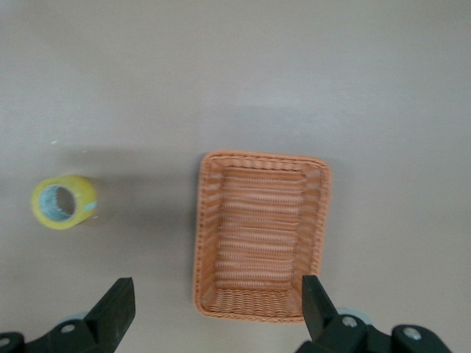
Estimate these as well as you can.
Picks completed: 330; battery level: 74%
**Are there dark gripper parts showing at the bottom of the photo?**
Yes, on both sides.

**in the cam frame, jaws up or down toward the basket @ (261,156)**
up

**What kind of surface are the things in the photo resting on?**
They are resting on a smooth, light grey surface.

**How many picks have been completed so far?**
So far, 330 picks have been completed.

**Tell me the distance from the camera to the basket @ (261,156).**
roughly 53.5 centimeters

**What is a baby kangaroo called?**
A joey

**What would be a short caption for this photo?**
A woven basket beside a yellow tape roll

